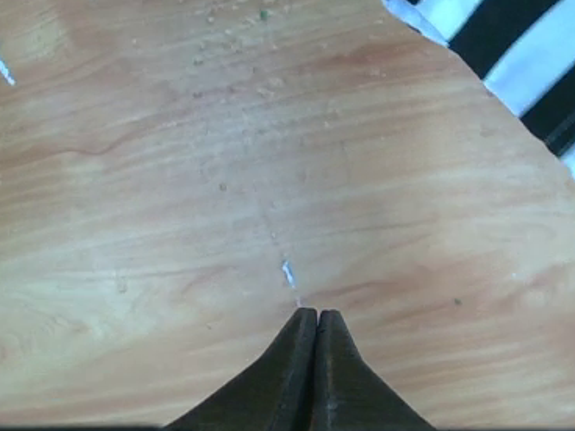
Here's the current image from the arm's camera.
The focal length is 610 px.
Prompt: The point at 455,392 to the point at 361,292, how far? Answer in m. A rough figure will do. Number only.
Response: 0.07

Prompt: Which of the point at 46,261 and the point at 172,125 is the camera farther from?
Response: point at 46,261

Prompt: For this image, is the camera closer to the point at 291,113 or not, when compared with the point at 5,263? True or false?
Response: True.

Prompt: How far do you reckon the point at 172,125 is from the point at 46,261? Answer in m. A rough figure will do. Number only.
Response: 0.09

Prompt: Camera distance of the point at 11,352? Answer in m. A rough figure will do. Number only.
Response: 0.31

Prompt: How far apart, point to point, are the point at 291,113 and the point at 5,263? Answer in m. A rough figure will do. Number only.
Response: 0.15

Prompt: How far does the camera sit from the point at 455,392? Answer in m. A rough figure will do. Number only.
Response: 0.27

